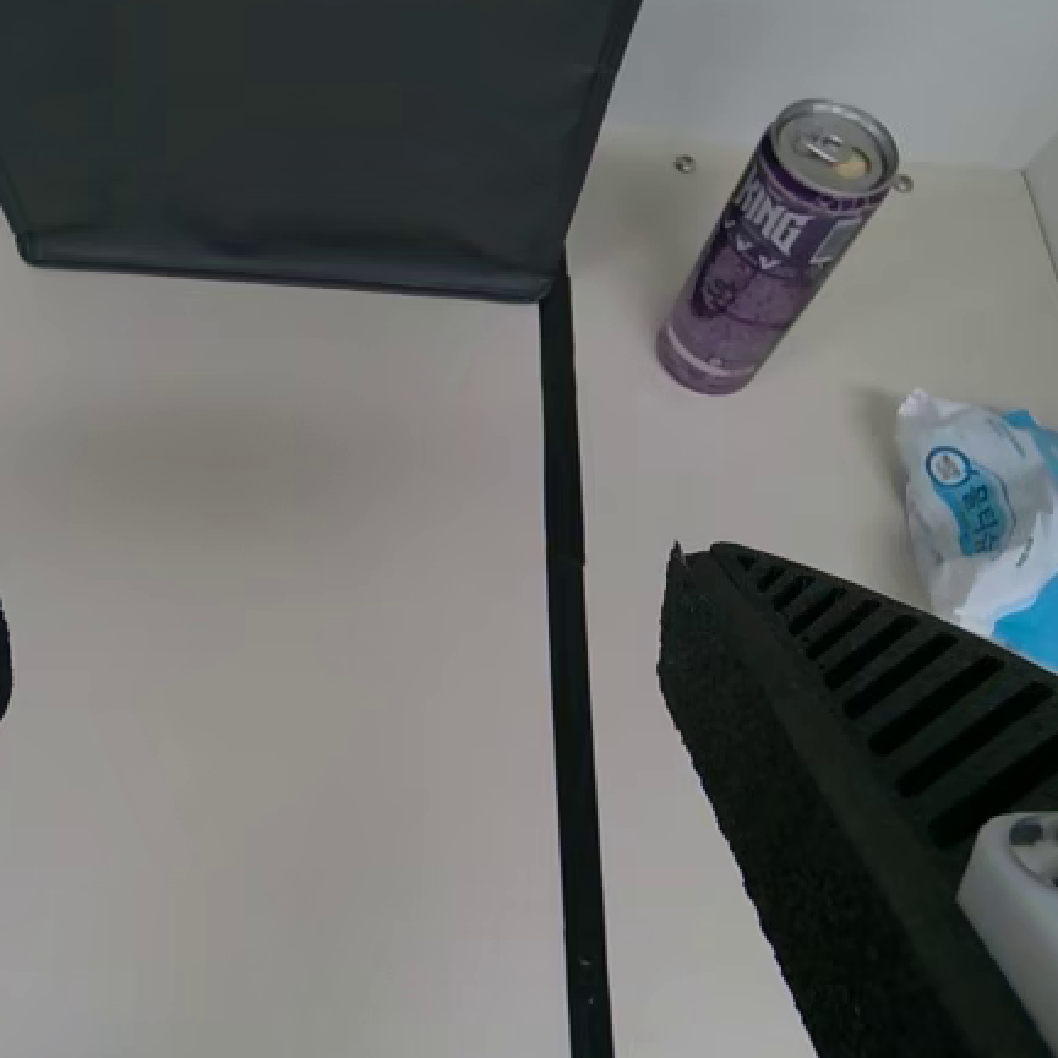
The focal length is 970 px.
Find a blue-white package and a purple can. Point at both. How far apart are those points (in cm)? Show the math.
Blue-white package: at (1015, 569), depth ≈ 43.0 cm
Purple can: at (819, 177), depth ≈ 39.5 cm
Gap in the image plane ≈ 19.5 cm
Depth gap = 43.0 - 39.5 = 3.5 cm
Straight-line distance = sqrt(gap in the image plane^2 + depth gap^2) = sqrt(19.5^2 + 3.5^2) = 19.8 cm
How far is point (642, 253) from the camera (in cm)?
56.3
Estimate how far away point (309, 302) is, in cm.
53.0
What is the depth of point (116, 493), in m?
0.474
